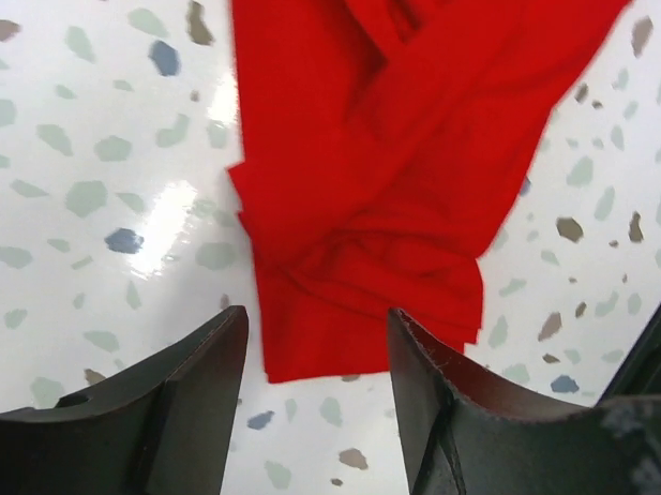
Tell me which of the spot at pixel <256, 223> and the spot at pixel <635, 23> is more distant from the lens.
the spot at pixel <635, 23>
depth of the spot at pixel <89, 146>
19.6 cm
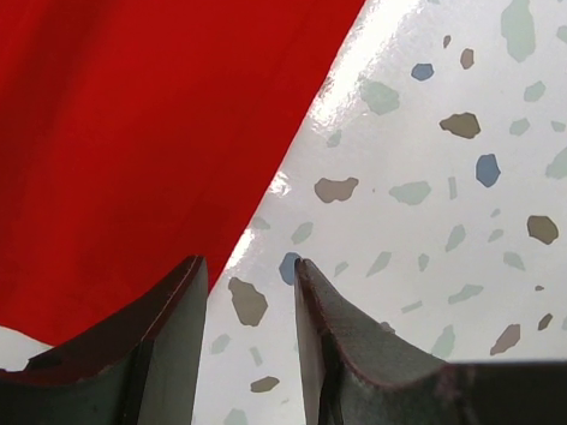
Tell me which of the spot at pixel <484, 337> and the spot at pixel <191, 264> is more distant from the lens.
the spot at pixel <484, 337>
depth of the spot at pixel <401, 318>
23.2 cm
